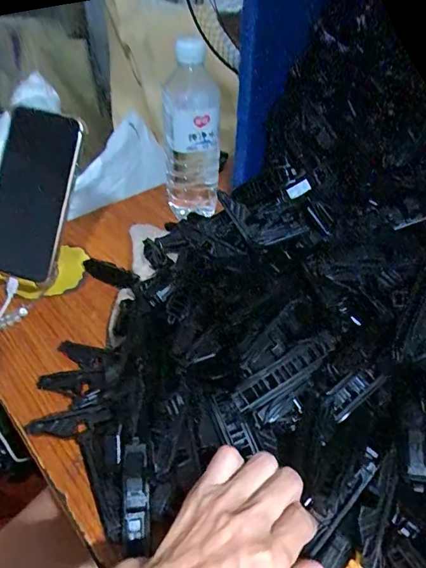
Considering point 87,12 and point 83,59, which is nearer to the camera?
point 83,59

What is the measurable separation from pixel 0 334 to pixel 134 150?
1.753 ft

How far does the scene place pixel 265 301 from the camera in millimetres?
330

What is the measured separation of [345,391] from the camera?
0.30m

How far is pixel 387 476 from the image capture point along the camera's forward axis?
0.936 feet

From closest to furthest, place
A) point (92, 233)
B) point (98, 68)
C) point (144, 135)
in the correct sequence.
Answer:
point (92, 233) → point (144, 135) → point (98, 68)

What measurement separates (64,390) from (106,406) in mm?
54

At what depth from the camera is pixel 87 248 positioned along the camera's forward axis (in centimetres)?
52.9

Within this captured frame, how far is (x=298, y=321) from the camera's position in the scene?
1.020 ft

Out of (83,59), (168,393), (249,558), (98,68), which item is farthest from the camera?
(98,68)

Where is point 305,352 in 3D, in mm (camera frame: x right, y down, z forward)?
(65, 48, 302)

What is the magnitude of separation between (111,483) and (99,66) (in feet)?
4.95

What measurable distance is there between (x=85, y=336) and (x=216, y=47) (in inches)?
21.40

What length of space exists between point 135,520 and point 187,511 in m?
0.05

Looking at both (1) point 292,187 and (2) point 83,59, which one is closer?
(1) point 292,187

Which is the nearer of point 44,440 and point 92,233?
point 44,440

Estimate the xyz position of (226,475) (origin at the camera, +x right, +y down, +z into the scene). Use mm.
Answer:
(8, 115, 259)

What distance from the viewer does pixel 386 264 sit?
0.31m

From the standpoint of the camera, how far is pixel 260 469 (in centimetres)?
26.0

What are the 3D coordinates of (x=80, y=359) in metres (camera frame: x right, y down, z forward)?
(-0.119, 0.068, 0.387)

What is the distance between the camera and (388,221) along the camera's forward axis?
344 mm

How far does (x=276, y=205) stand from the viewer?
379mm

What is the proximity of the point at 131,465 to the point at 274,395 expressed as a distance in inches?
4.40
